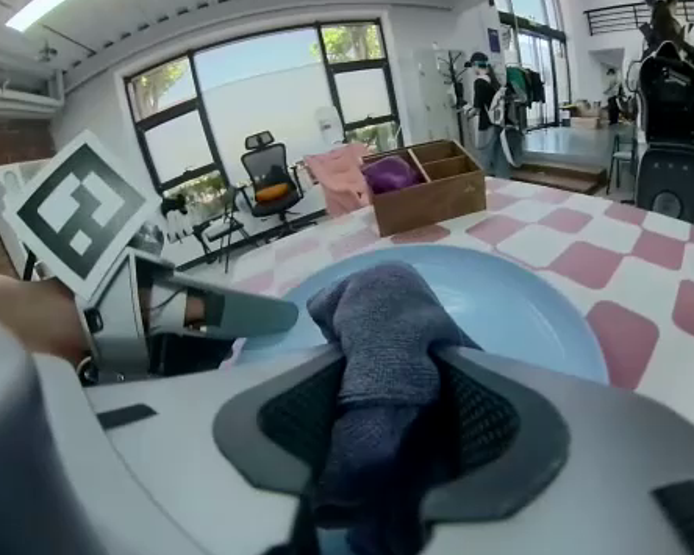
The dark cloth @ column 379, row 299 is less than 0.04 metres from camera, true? No
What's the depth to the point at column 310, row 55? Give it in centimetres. 230.0 centimetres
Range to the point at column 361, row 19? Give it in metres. 2.107 metres
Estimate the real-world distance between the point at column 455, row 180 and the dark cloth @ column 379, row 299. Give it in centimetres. 31.0 centimetres
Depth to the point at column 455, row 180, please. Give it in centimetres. 32.0 centimetres
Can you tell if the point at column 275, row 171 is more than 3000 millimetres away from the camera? No
